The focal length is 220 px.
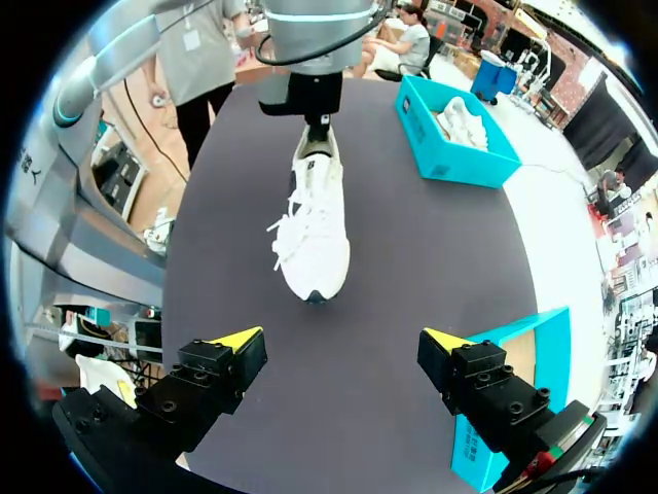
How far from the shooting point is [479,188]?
1.772 ft

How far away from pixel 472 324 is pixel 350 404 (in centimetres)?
31.1

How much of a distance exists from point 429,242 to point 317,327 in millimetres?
302

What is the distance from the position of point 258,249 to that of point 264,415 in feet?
1.116

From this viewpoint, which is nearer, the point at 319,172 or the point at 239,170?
the point at 319,172

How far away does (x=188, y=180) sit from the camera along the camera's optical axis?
0.471 meters

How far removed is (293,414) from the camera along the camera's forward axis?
320 mm

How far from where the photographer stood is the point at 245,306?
0.383 meters

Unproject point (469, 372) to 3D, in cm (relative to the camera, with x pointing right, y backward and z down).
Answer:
(4.7, -6.3, 4.5)

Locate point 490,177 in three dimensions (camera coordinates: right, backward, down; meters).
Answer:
(0.429, -0.496, -0.220)

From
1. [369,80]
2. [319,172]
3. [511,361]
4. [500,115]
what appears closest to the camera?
[319,172]

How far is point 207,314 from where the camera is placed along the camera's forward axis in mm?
368

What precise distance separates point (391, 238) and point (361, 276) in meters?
0.108

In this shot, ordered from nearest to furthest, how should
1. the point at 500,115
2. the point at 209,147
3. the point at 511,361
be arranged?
the point at 511,361 < the point at 209,147 < the point at 500,115

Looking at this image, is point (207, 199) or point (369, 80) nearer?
point (207, 199)

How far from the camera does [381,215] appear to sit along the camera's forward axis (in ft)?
1.553

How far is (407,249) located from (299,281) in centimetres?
27.2

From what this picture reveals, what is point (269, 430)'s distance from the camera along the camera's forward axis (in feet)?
0.983

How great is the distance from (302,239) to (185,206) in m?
0.413

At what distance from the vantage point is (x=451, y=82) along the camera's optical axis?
94.02 inches

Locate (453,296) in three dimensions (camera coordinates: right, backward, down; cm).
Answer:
(24.1, -42.4, 9.5)

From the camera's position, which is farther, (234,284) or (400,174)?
(400,174)

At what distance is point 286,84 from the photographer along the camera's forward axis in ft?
0.677
